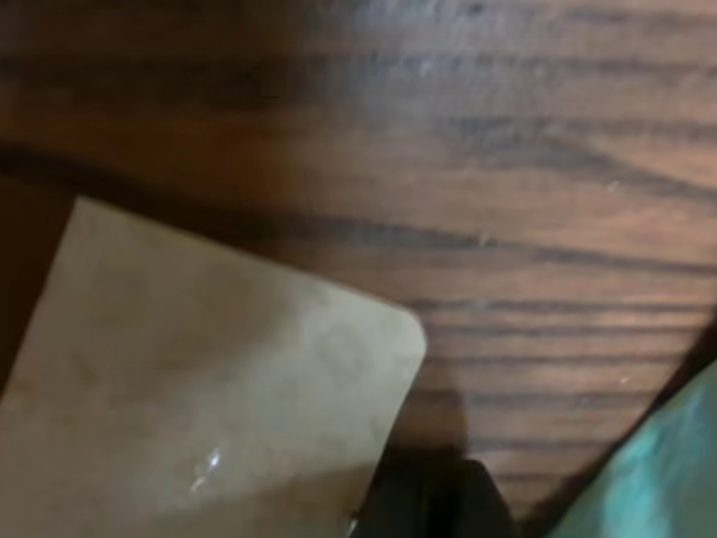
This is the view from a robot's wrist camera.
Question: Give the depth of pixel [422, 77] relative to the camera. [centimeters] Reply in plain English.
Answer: The range from the camera to pixel [422, 77] is 7.9 cm.

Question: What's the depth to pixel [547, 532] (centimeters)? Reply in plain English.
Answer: Relative to the camera, pixel [547, 532] sits at a depth of 10.5 cm.

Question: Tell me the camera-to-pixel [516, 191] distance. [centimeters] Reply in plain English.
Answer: The estimated depth of pixel [516, 191] from the camera is 8.5 cm.

